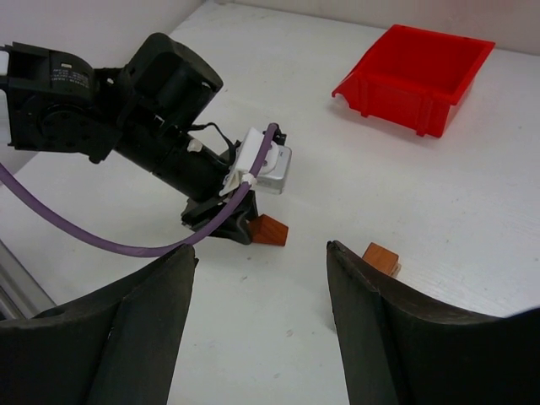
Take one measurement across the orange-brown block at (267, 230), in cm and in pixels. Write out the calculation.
True size: about 3.4 cm
Opposite edges: (266, 243), (269, 217)
Size in the image = sqrt((269 - 266)^2 + (243 - 217)^2) = 26 px
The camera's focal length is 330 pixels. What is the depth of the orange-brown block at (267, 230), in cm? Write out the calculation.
Distance = focal length * true size / size in the image = 330 * 3.4 / 26 = 43.2 cm
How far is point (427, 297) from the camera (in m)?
0.08
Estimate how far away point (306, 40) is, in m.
0.65
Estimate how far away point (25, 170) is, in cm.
64.7
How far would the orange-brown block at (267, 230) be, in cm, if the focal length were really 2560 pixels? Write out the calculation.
Distance = focal length * true size / size in the image = 2560 * 3.4 / 26 = 334.8 cm
